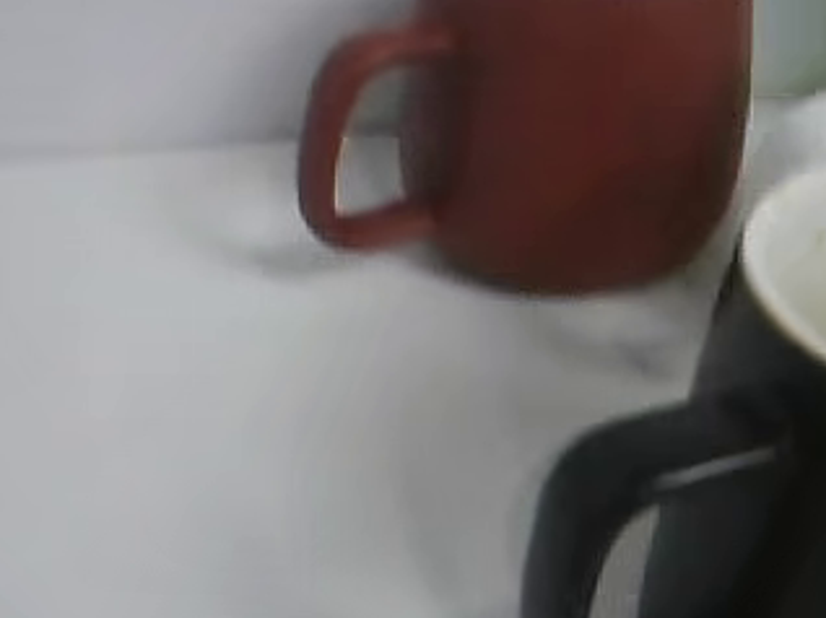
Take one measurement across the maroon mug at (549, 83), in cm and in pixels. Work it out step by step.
Actual size ≈ 10.6 cm
Edge pixels: (329, 52), (746, 111)
Size in the image = √((746 - 329)² + (111 - 52)²) = 421 px
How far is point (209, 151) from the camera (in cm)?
39.8
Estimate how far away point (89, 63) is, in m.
0.385
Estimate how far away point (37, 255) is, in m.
0.347
